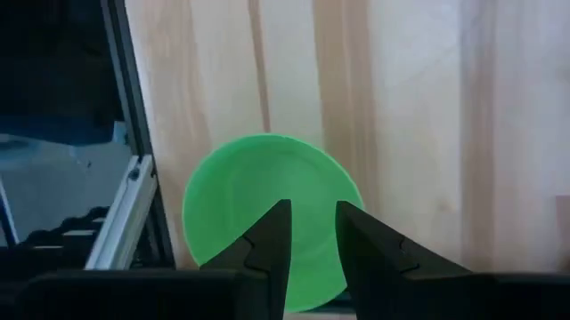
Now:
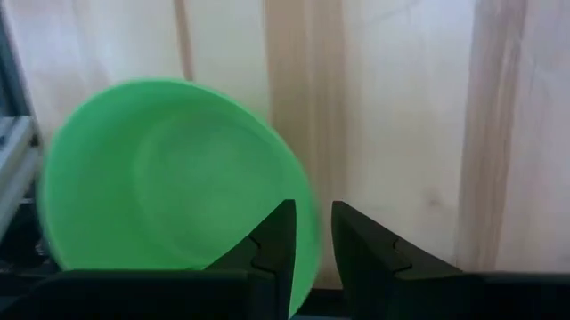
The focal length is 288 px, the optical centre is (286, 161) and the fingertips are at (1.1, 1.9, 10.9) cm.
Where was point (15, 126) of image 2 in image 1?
[142, 162]
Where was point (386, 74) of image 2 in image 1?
[403, 120]
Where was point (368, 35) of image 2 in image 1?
[390, 96]
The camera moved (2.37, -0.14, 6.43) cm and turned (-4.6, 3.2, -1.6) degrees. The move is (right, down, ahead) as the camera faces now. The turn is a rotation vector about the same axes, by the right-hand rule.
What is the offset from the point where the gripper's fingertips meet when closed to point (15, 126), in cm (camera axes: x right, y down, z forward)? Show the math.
Same point in image 1: (142, 162)
Lens distortion: small
With the camera's turn undone = (142, 162) rotated by (4.6, -3.2, 1.6) degrees = (121, 134)
Parallax in x = 121 - 15 = 106 px
Pixels from centre = 121 - 286 = -165 px
Depth = (focal length * move right - pixels from centre * move ahead) / parallax = (288 * 2.37 - (-165) * 6.43) / 106 = (682.56 - (-1060.95)) / 106 = 1743.51 / 106 = 16.4 cm
Right of the camera: about -15.6 cm
Down from the camera: about -2.0 cm
Offset = (right, down, depth) - fingertips = (-15.6, -2.0, 16.4) - (1.1, 1.9, 10.9) = (-16.7, -3.9, 5.5) cm
If I closed now, would that point be between the fingertips? no
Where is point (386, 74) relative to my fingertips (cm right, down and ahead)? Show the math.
Same point in image 1: (403, 120)
Lens distortion: small
With the camera's turn undone = (403, 120) rotated by (4.6, -3.2, 1.6) degrees = (388, 100)
Parallax in y = 100 - 74 = 26 px
Pixels from centre = 100 - 161 = -61 px
Depth = (focal length * move down - pixels from centre * move ahead) / parallax = (288 * (-0.14) - (-61) * 6.43) / 26 = (-40.32 - (-392.23)) / 26 = 351.91 / 26 = 13.5 cm
Right of the camera = (x - centre x) * depth / focal length = (386 - 286) * 13.5 / 288 = 4.7 cm
Down from the camera = (y - centre y) * depth / focal length = (74 - 161) * 13.5 / 288 = -4.1 cm
Offset = (right, down, depth) - fingertips = (4.7, -4.1, 13.5) - (1.1, 1.9, 10.9) = (3.6, -6.0, 2.6) cm
If I closed now, would that point be between the fingertips? no
